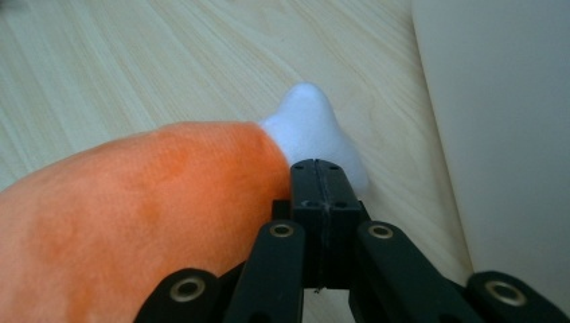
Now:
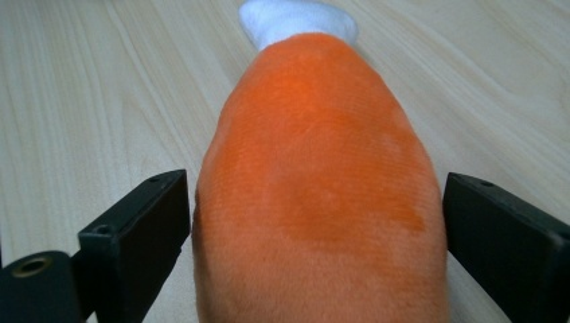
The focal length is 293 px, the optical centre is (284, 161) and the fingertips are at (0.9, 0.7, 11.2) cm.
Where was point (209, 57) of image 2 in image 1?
[70, 87]
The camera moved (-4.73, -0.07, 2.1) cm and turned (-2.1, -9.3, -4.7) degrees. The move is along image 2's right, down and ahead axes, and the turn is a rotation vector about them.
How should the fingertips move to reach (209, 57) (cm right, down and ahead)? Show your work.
Match in image 1: (70, 87)
Lens distortion: small
Without the rotation = (70, 87) rotated by (2.1, 9.3, 4.7) degrees = (140, 69)
Parallax in x = 140 - 209 = -69 px
Pixels from centre = 140 - 284 = -144 px
Depth = (focal length * move right - pixels from centre * move ahead) / parallax = (293 * (-4.73) - (-144) * 2.1) / (-69) = (-1385.89 - (-302.4)) / (-69) = -1083.49 / (-69) = 15.7 cm
Right of the camera = (x - centre x) * depth / focal length = (209 - 284) * 15.7 / 293 = -4.0 cm
Down from the camera = (y - centre y) * depth / focal length = (57 - 161) * 15.7 / 293 = -5.6 cm
From the fingertips = (right, down, depth) - fingertips = (-4.0, -5.6, 15.7) - (0.9, 0.7, 11.2) = (-4.9, -6.3, 4.5) cm
If I closed now, would that point be between the fingertips? no
